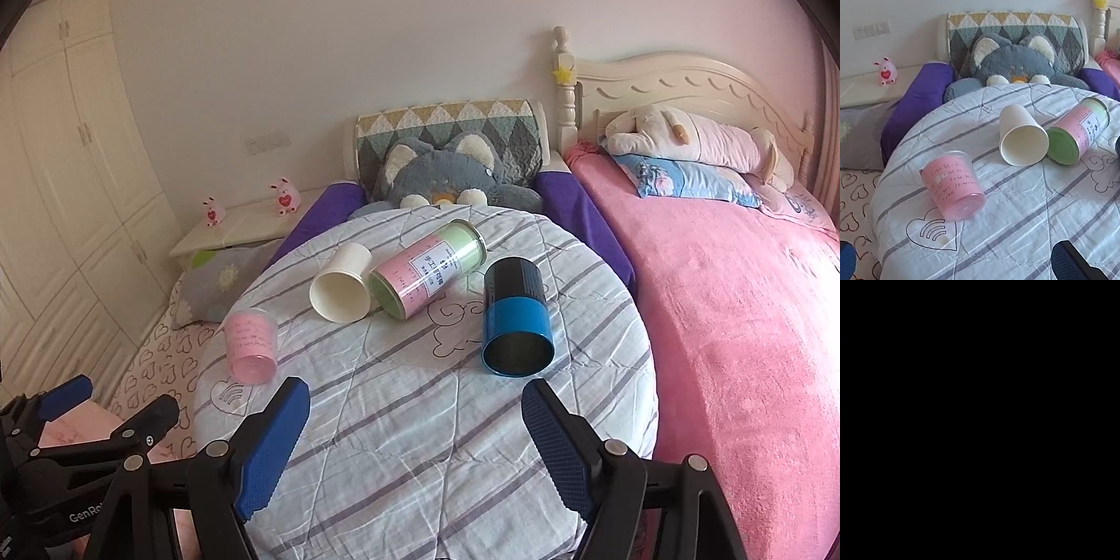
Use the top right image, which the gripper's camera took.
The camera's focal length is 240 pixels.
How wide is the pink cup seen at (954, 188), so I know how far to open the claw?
6.0 cm

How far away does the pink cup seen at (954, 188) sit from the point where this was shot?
26.7 cm

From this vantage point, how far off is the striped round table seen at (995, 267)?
24.7 cm

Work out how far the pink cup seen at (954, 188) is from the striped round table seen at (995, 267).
10.1 cm

